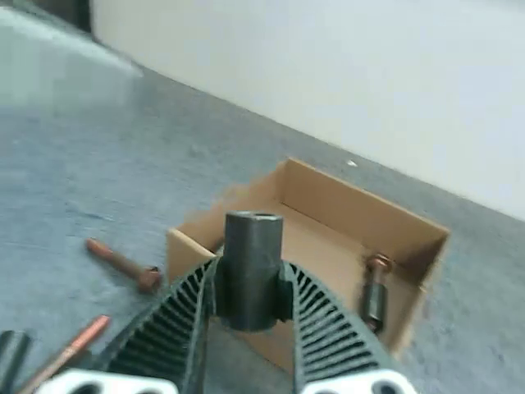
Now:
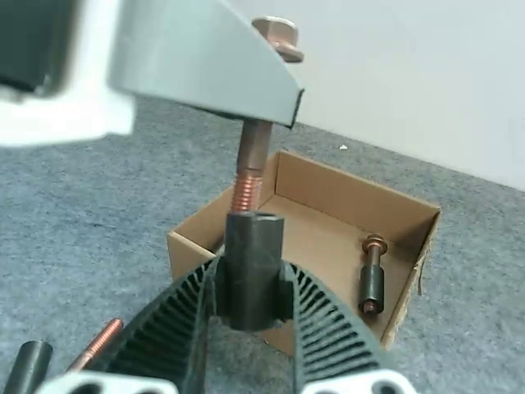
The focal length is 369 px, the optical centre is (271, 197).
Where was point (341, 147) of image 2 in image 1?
[350, 163]
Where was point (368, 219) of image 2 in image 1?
[373, 236]
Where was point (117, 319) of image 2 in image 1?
[105, 316]
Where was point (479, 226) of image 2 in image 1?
[485, 253]
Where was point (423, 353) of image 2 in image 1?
[423, 379]
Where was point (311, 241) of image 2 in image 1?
[313, 253]
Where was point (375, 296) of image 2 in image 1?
[377, 315]
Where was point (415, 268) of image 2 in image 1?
[420, 288]
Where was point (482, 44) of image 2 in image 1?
[500, 71]
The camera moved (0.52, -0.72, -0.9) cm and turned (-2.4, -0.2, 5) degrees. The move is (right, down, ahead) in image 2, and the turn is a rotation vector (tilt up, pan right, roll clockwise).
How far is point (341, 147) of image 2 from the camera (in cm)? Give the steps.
Same point in image 1: (350, 163)
Lens distortion: small
Corrected for the turn = (350, 163) rotated by (2.4, 0.2, -5) degrees = (348, 140)
Disparity in x = 348 - 341 = 7 px, too small to triangulate
Depth ≈ 47.8 cm
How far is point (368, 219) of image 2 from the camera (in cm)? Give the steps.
Same point in image 1: (373, 236)
Lens distortion: small
Corrected for the turn = (373, 236) rotated by (2.4, 0.2, -5) degrees = (376, 211)
Disparity in x = 376 - 368 = 8 px, too small to triangulate
Depth ≈ 33.8 cm
